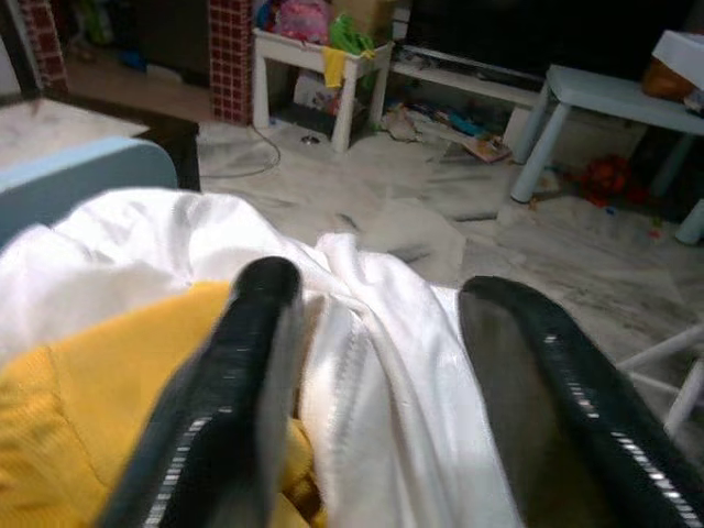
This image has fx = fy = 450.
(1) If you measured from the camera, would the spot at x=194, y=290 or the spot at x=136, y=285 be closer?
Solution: the spot at x=194, y=290
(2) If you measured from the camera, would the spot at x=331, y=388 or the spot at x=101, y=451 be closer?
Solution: the spot at x=101, y=451
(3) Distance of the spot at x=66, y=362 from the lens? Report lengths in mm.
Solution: 122 mm
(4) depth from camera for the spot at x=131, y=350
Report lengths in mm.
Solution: 134 mm
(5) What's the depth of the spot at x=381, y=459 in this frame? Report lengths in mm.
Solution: 133 mm
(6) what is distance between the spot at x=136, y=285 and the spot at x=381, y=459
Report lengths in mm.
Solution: 125 mm
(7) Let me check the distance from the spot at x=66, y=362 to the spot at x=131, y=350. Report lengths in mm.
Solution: 17 mm
